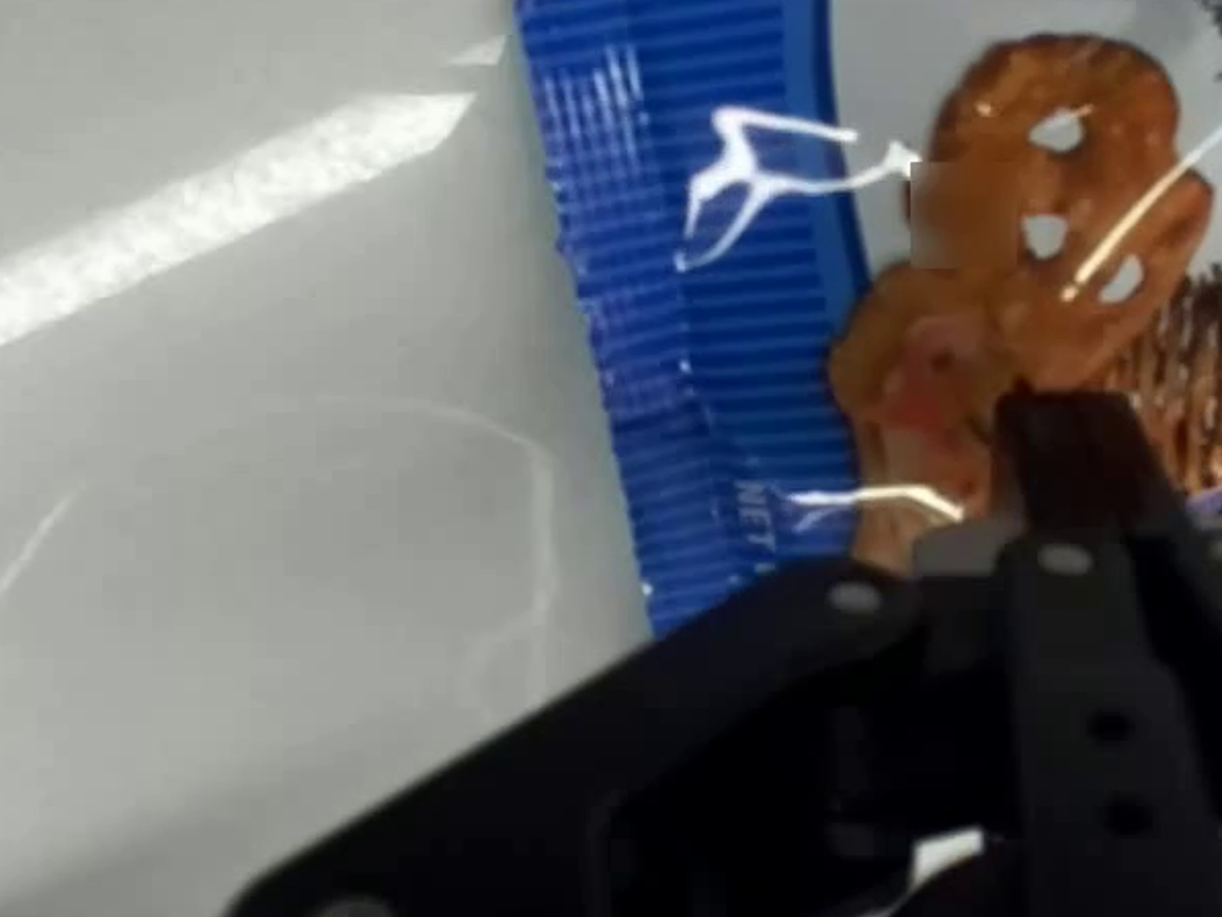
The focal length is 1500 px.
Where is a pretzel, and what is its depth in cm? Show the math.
Location: (1108, 183)
Endpoints: (974, 66), (1161, 311)
Size in pixels = √((1161 − 974)² + (311 − 66)²) = 308 px
Real size ≈ 3.9 cm
Depth = focal length × real size / size in pixels = 1500 × 3.9 / 308 = 19.0 cm
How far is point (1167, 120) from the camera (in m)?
0.18
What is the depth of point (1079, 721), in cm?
9.7
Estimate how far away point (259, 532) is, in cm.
20.6
